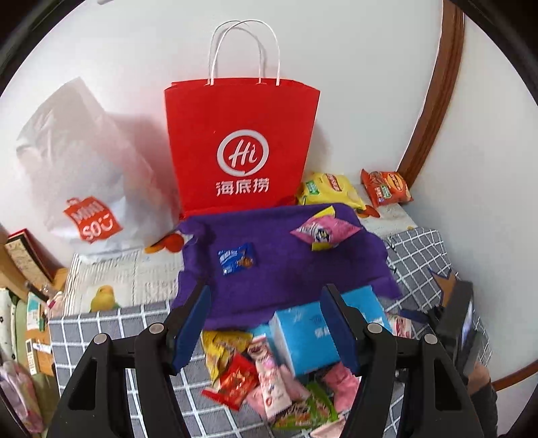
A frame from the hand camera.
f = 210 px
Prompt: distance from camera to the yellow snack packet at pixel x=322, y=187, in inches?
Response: 18.2 in

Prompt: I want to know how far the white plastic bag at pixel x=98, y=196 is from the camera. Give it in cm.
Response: 22.2 cm

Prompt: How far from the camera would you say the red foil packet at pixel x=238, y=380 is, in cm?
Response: 20.1 cm

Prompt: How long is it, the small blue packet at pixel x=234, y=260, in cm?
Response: 5.8 cm

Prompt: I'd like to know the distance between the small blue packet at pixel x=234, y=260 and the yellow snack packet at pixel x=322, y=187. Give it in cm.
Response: 27.0 cm

